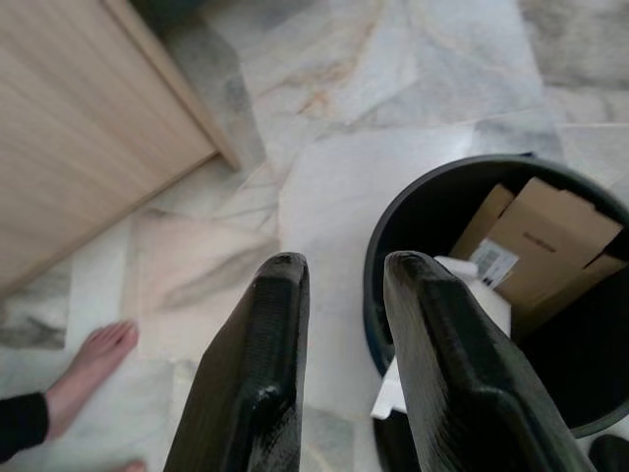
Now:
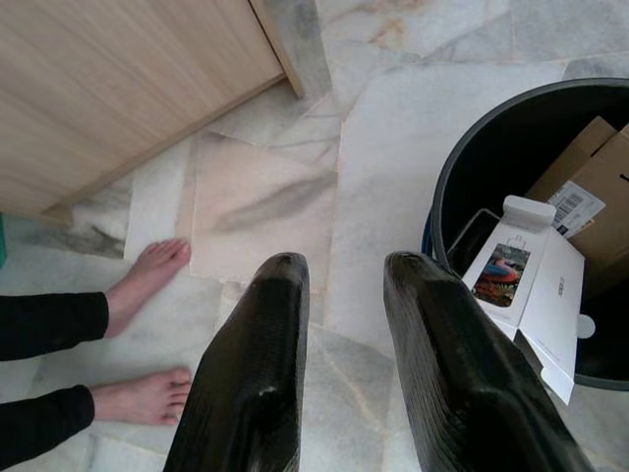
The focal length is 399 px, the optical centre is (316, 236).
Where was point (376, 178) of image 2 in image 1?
[317, 241]
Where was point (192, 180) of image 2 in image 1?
[134, 259]
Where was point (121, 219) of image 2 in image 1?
[60, 307]
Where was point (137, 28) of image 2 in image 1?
[63, 129]
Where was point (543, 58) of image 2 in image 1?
[453, 120]
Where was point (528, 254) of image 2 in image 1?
hidden
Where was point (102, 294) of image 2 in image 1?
[42, 392]
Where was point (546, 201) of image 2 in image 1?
[468, 258]
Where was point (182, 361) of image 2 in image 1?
[136, 453]
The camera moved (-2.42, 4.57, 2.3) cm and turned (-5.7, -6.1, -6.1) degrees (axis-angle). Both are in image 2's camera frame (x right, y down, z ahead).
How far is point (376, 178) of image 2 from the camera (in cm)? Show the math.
In image 1: (317, 241)
Lens distortion: small
Without the rotation = (317, 241) rotated by (5.7, 6.1, 6.1) degrees = (361, 204)
Disparity in y = 204 - 178 = 26 px
Pixels from centre = 204 - 236 = -32 px
Depth = (focal length * move down - pixels from centre * move ahead) / disparity = (399 * 4.57 - (-32) * 2.3) / 26 = (1823.43 - (-73.6)) / 26 = 1897.03 / 26 = 73.0 cm
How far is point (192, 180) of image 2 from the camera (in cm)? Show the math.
In image 1: (134, 259)
Lens distortion: small
Without the rotation = (134, 259) rotated by (5.7, 6.1, 6.1) degrees = (184, 203)
Disparity in y = 203 - 180 = 23 px
Pixels from centre = 203 - 236 = -33 px
Depth = (focal length * move down - pixels from centre * move ahead) / disparity = (399 * 4.57 - (-33) * 2.3) / 23 = (1823.43 - (-75.9)) / 23 = 1899.33 / 23 = 82.6 cm
